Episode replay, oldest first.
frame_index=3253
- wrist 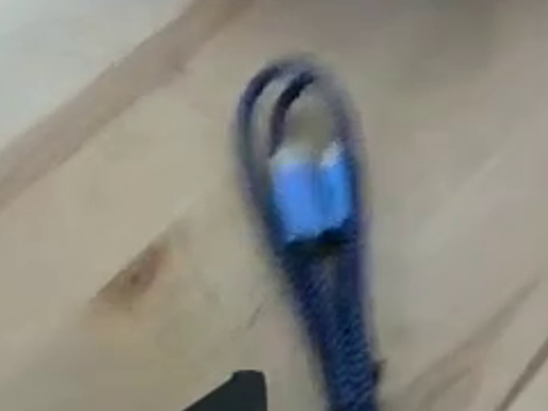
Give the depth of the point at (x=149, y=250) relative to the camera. 0.181m.
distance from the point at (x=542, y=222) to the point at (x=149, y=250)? 0.098m.
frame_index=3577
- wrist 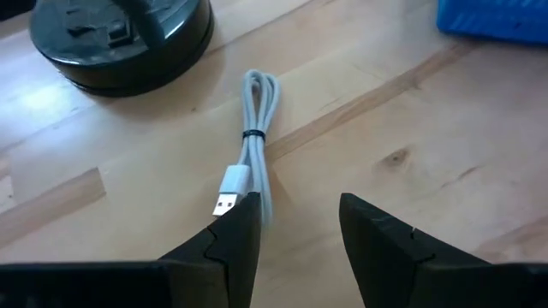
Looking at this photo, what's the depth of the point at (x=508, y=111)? 0.174m.
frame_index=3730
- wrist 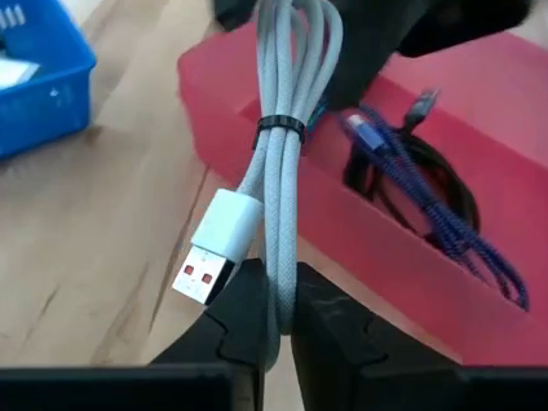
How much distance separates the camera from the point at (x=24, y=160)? 0.253m.
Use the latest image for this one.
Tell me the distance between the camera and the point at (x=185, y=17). 0.359m.
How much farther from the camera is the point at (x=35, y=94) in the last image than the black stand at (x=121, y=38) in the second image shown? 0.043m.
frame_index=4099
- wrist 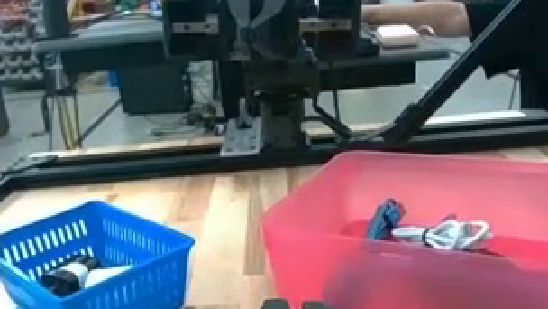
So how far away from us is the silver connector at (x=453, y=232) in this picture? 0.502m.
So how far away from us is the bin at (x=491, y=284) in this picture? 0.388m.
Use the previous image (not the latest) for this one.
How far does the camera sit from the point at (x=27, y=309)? 0.204m.
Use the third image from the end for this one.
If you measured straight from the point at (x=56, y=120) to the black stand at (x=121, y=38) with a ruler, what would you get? 0.076m.
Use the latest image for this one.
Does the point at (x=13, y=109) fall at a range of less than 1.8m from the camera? No.
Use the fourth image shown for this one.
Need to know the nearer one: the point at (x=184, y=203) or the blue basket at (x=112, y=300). The blue basket at (x=112, y=300).
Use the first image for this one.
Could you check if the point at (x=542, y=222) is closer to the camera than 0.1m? No.
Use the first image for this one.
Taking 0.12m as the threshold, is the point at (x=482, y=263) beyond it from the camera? Yes.
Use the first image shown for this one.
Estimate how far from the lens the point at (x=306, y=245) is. 0.170m.
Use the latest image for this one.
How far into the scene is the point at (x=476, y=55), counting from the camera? 0.791m.
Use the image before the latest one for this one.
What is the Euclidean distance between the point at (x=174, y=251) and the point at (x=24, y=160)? 0.117m.
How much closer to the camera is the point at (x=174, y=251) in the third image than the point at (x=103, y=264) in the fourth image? 0.328m.
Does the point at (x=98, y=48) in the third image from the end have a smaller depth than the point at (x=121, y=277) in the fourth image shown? Yes.
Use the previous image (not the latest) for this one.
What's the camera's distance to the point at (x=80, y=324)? 0.204m.
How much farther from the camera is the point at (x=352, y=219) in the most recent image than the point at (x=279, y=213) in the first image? 0.436m.
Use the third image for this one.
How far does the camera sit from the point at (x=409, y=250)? 0.187m.
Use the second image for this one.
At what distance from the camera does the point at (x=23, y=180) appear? 0.175m.
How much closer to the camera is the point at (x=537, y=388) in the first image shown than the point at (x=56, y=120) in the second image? 0.028m.
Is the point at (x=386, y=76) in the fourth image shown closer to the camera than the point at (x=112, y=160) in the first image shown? No.
